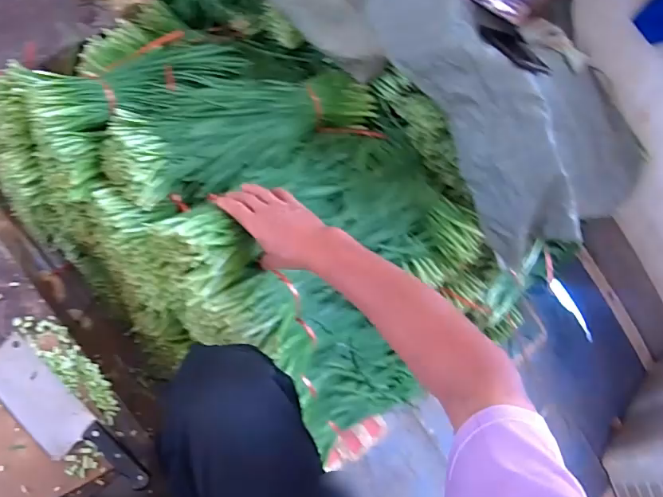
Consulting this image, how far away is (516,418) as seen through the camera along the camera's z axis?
1.156ft

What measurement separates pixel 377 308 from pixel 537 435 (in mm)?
224

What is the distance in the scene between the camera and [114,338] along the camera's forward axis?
2.863 ft

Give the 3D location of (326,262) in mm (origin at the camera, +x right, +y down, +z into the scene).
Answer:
(-6, 15, 559)

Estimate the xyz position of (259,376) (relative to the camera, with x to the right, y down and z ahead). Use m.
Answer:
(-0.068, 0.126, 0.468)

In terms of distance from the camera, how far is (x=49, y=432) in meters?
0.529

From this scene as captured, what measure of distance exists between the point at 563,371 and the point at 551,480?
3.364 ft

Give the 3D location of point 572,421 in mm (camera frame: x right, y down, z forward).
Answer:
(658, 402, 1105)

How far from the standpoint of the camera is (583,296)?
4.259 feet

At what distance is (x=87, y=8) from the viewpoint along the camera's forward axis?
85.4cm

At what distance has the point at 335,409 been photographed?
86.2cm

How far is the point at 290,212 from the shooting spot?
2.056 feet

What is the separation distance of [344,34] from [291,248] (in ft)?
1.440

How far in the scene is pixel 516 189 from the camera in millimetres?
777

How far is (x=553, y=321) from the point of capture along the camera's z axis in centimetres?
121.6

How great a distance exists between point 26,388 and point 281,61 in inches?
30.02
